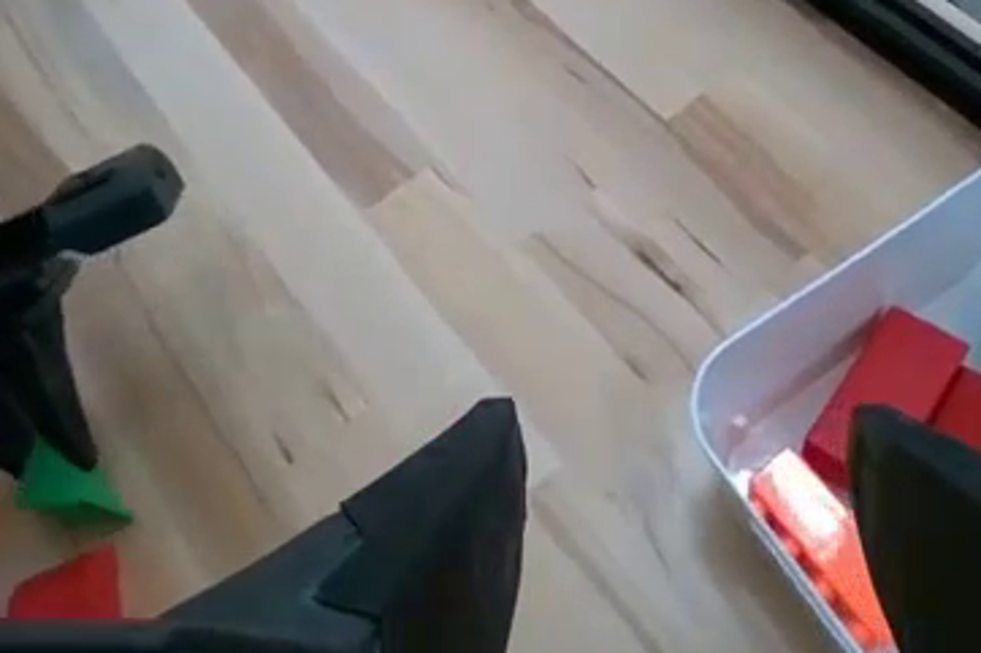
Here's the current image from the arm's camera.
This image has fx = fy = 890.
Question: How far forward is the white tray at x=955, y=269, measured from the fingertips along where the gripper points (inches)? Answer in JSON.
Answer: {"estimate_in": 8.6}

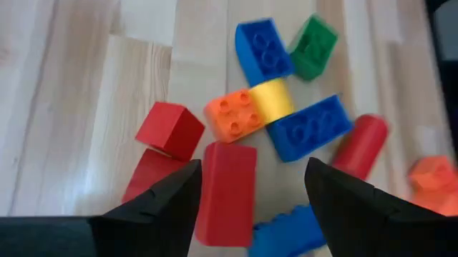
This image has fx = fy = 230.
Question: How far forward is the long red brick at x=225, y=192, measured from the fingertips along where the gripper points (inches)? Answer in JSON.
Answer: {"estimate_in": 0.8}

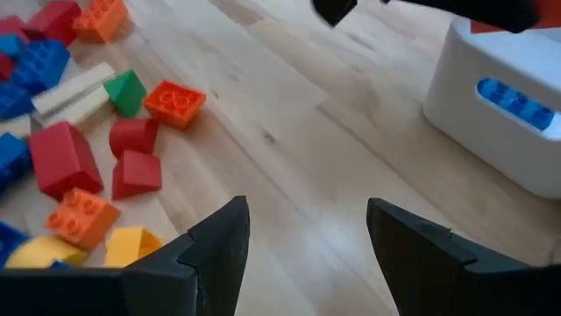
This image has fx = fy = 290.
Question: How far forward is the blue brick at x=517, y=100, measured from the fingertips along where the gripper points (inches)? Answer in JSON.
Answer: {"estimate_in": 3.3}

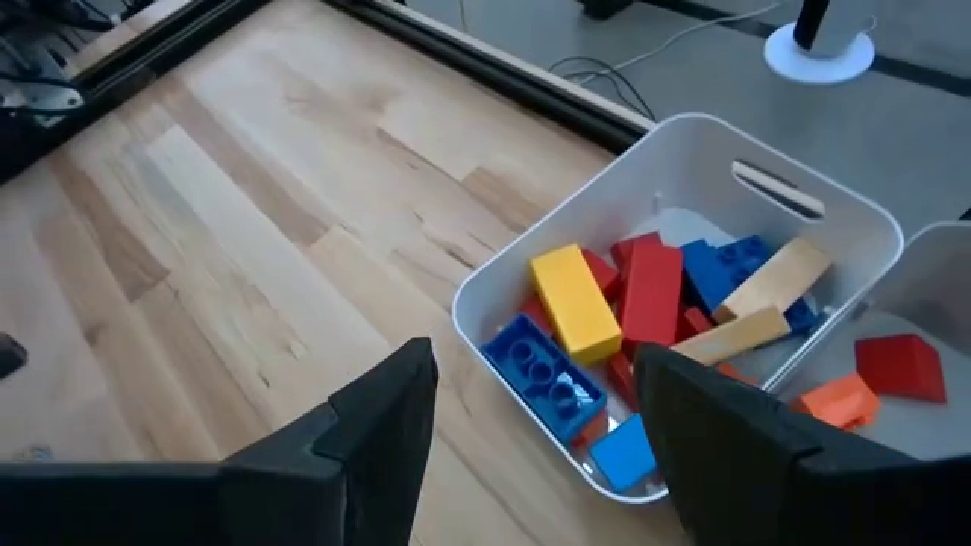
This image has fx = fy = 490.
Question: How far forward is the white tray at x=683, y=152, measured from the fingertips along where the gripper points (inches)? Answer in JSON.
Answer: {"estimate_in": 8.7}

